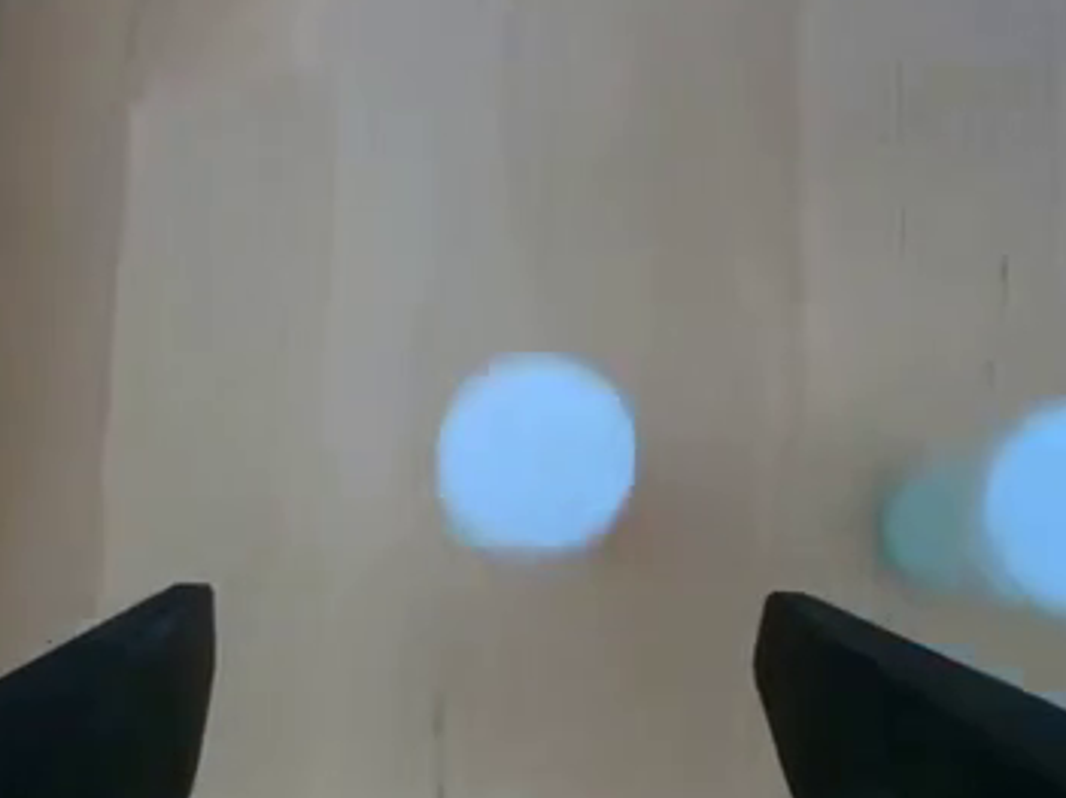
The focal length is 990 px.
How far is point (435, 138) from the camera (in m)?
0.202
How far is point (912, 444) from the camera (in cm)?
17.5
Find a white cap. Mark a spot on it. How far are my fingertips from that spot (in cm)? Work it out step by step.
Where the fingertips would meet: pixel (491, 643), depth ≈ 11.0 cm
White cap: pixel (536, 432), depth ≈ 12.9 cm
Ahead = object depth - fingertip depth = 12.9 - 11.0 = 1.9 cm
Right of the fingertips ≈ 0.8 cm
Down from the fingertips ≈ -2.4 cm
Total distance = sqrt(ahead^2 + right^2 + down^2) = sqrt(1.9^2 + 0.8^2 + (-2.4)^2) = 3.2 cm
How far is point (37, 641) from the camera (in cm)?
21.0
